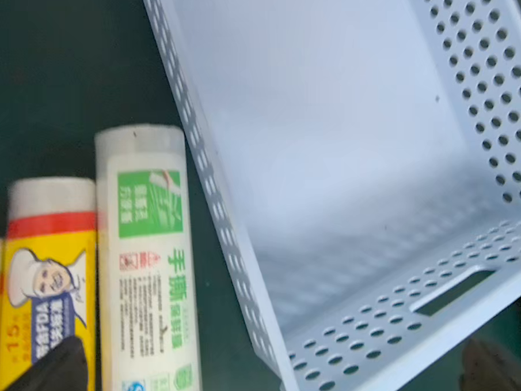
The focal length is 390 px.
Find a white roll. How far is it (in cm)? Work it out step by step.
Position in the image: (145, 256)
Endpoints: (100, 313), (195, 311)
Apparent size = √((195 − 100)² + (313 − 311)²) = 95 px
True size ≈ 4.6 cm
Distance = focal length × true size / apparent size = 390 × 4.6 / 95 = 18.9 cm
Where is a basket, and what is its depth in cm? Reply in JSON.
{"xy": [399, 191], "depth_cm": 30.0}
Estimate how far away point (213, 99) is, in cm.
26.4
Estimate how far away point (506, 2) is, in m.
0.28
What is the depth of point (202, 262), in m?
0.24
